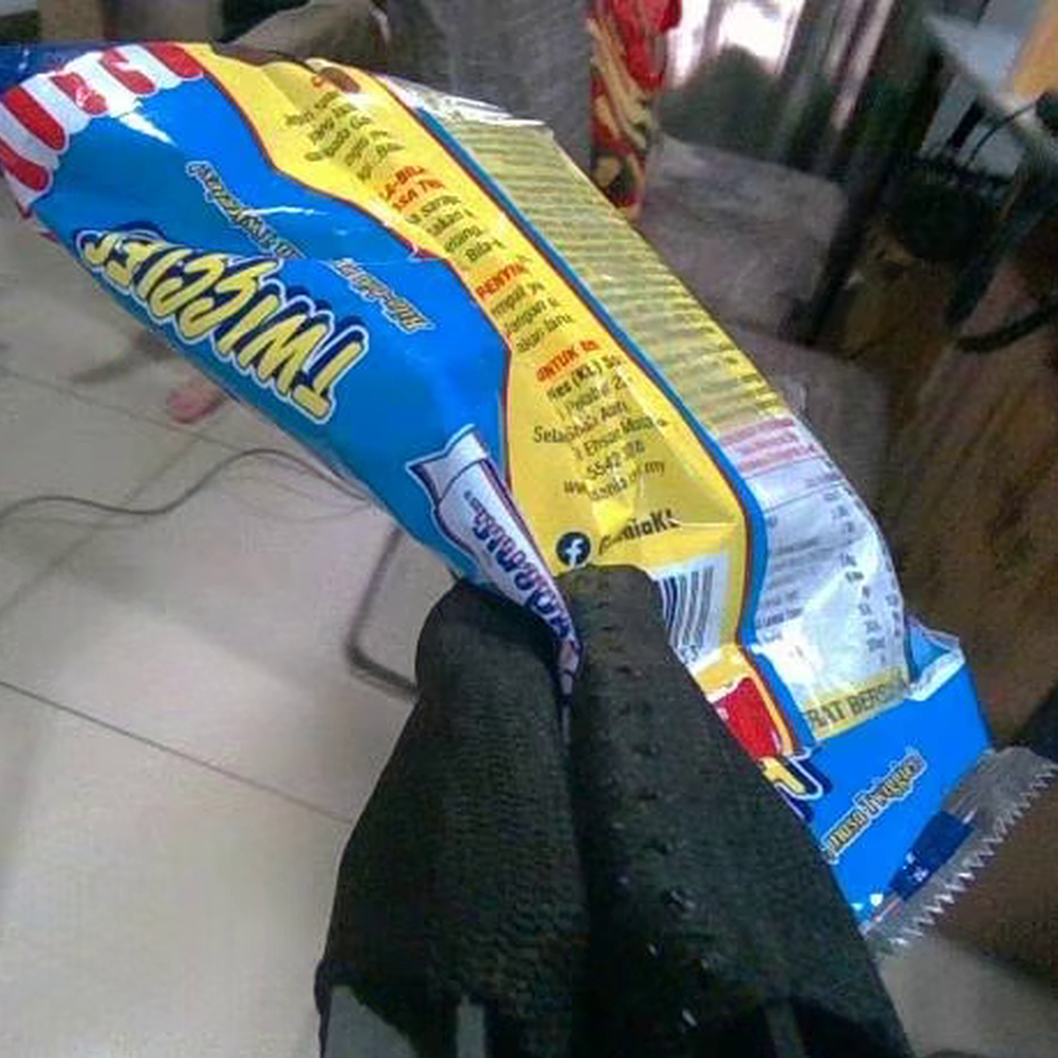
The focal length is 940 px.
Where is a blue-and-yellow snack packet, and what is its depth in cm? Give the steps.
Location: (531, 367)
Opposite edges: (128, 44), (1013, 785)
Apparent size = sqrt((1013 - 128)**2 + (785 - 44)**2) = 1154 px
True size ~ 14.9 cm
Distance from the camera = focal length * true size / apparent size = 940 * 14.9 / 1154 = 12.1 cm
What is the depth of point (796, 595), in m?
0.13
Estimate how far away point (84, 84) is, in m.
0.10
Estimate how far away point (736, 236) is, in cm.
126.8
